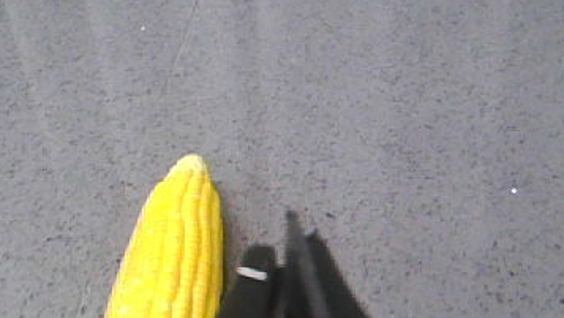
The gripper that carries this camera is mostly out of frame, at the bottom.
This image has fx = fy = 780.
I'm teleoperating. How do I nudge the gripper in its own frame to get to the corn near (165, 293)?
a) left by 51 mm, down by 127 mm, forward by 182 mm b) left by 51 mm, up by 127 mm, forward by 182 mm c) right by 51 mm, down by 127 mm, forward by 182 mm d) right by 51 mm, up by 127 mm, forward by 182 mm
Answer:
a)
